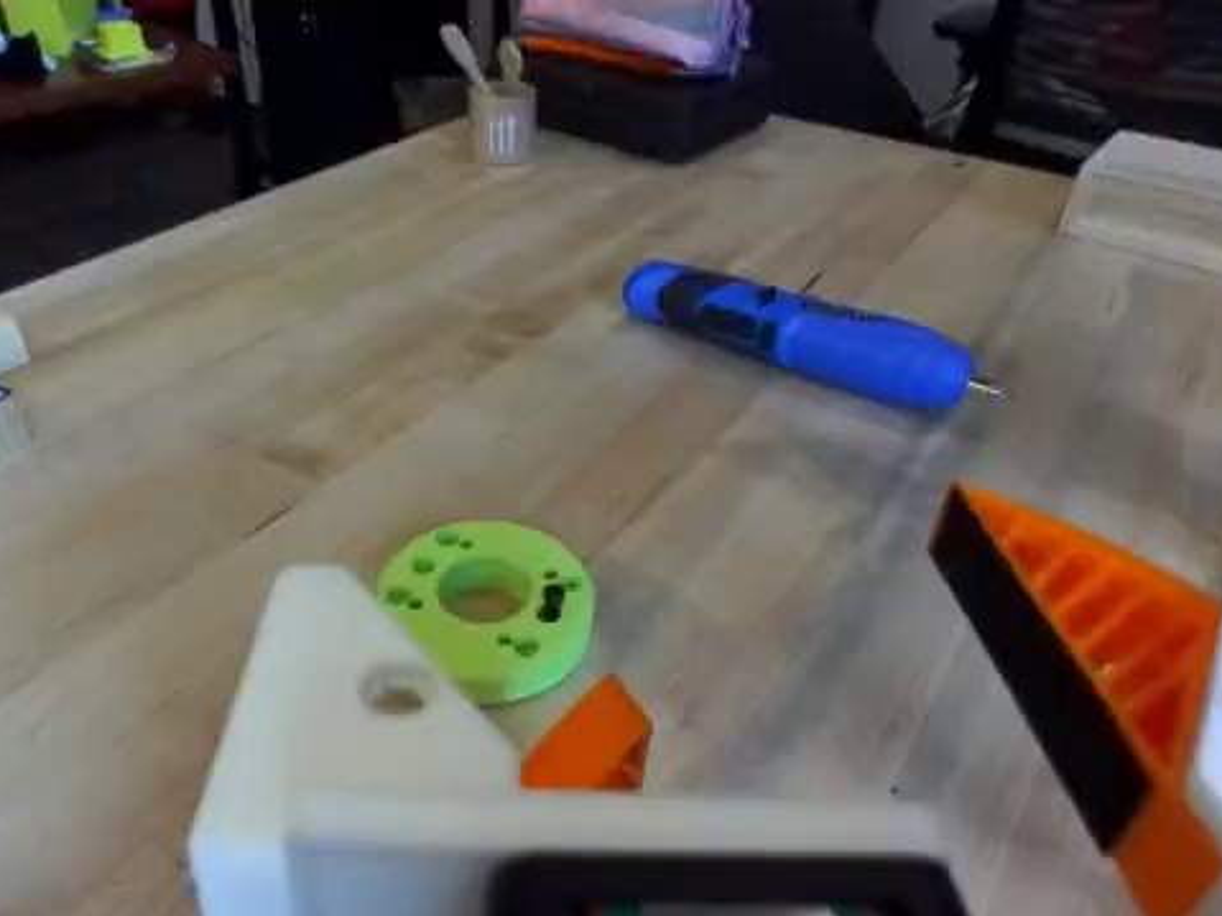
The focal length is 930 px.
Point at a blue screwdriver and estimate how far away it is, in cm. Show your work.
Location: (863, 353)
Endpoints: (628, 280), (1004, 394)
Size in pixels = sqrt((1004 - 628)**2 + (394 - 280)**2) = 393 px
True size ~ 22.9 cm
Distance from the camera = focal length * true size / size in pixels = 930 * 22.9 / 393 = 54.2 cm
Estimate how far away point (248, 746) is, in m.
0.10
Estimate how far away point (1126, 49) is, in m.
1.48
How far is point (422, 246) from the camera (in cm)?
68.2
